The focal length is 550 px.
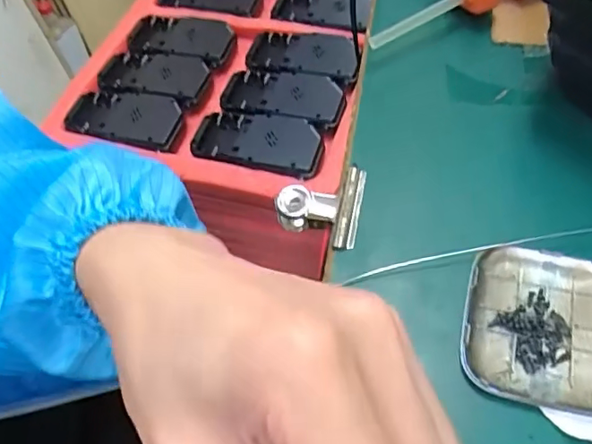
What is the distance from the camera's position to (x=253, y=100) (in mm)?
517

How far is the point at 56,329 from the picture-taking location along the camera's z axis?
0.768 ft

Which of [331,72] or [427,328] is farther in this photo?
[331,72]

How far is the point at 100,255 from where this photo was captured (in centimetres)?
20.9

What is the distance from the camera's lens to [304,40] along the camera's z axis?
0.56 meters

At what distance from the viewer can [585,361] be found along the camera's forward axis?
0.23m

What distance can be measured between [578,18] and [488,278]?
0.452ft

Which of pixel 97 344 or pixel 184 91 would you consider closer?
pixel 97 344

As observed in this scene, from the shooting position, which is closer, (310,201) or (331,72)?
(310,201)

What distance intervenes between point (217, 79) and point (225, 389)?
1.477 feet

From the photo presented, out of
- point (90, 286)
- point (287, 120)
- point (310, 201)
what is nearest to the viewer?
point (90, 286)

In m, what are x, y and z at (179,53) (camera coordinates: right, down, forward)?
(-0.116, -0.170, 0.559)

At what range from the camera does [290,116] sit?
1.626 feet

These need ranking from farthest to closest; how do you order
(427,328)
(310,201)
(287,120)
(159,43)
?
1. (159,43)
2. (287,120)
3. (310,201)
4. (427,328)

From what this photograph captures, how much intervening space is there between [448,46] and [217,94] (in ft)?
0.85

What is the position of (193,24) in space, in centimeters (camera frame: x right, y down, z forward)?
(-11.0, -21.3, 59.9)

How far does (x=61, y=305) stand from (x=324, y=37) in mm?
413

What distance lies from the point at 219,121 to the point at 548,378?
1.227 ft

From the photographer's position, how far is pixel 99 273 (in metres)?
0.20

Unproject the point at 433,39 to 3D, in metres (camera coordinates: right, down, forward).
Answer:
(0.091, -0.120, 0.357)

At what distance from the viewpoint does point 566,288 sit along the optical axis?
0.819ft

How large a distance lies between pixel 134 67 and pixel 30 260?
0.40 metres

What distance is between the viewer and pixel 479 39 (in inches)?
13.97
